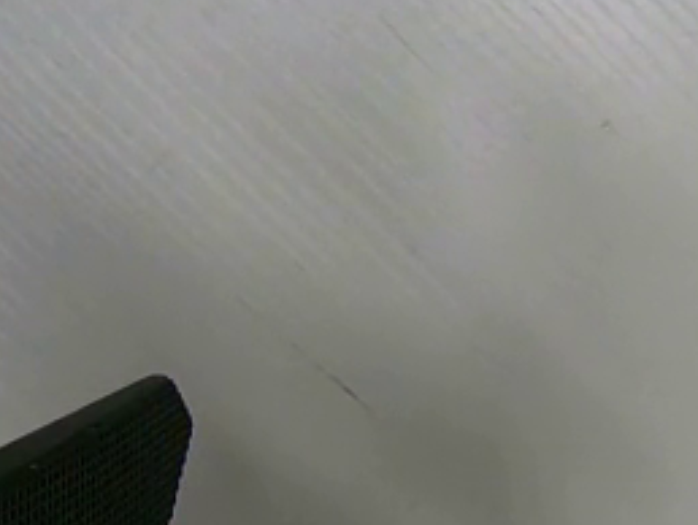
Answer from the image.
[request] How far into the scene is the spot at (280, 90), counting from the camera?
(a) 152 millimetres
(b) 222 millimetres
[reply] (b)
[request] The spot at (6, 450) further away than the spot at (215, 71)?
(a) Yes
(b) No
[reply] (b)
[request] What distance separates the spot at (423, 85) from the camera?
(a) 103 millimetres
(b) 1027 millimetres
(c) 477 millimetres
(d) 221 millimetres
[reply] (d)
[request] Distance of the spot at (558, 504) from the lens?
(a) 239 millimetres
(b) 367 millimetres
[reply] (a)
[request] How far do you reckon the spot at (6, 450) is from the spot at (215, 71)?
(a) 51 millimetres
(b) 77 millimetres
(c) 174 millimetres
(d) 116 millimetres
[reply] (d)
[request] Estimate the distance between the camera and the spot at (450, 182).
(a) 225 millimetres
(b) 112 millimetres
[reply] (a)
[request] Depth estimate for the spot at (547, 358), please.
(a) 501 millimetres
(b) 232 millimetres
(c) 1083 millimetres
[reply] (b)
